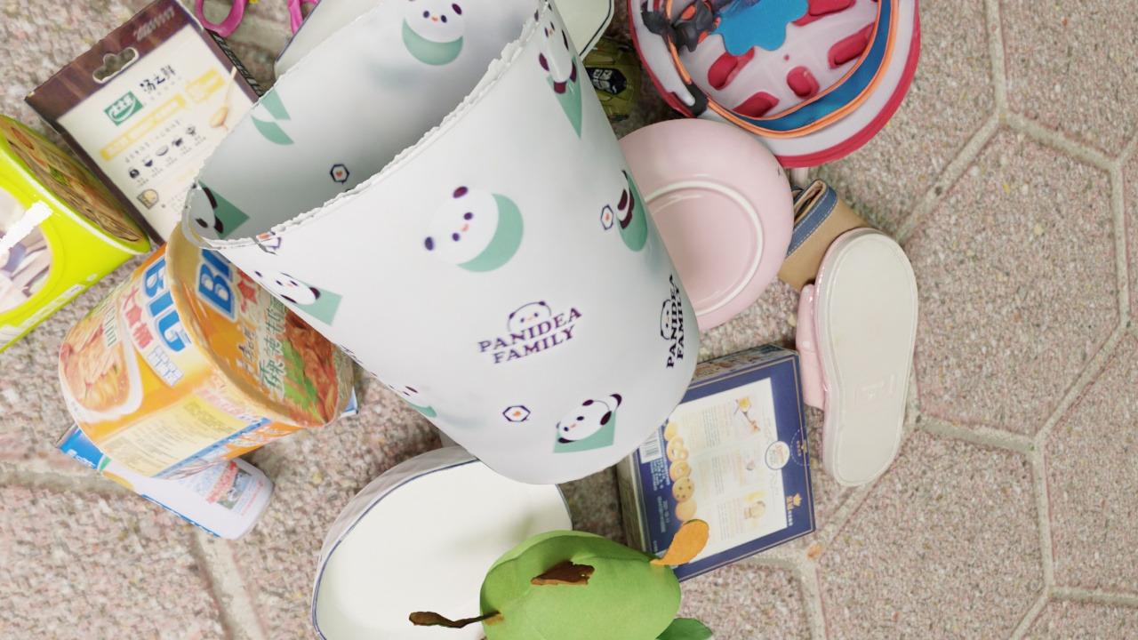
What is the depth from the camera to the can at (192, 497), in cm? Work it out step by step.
Edges: (73, 424), (257, 522)
Physical size parallel to the image plane ≈ 14.3 cm
Apparent size = √((257 - 73)² + (522 - 424)²) = 208 px
Focal length ≈ 820 px
Depth = focal length · physical size / apparent size = 820 · 14.3 / 208 = 56.4 cm
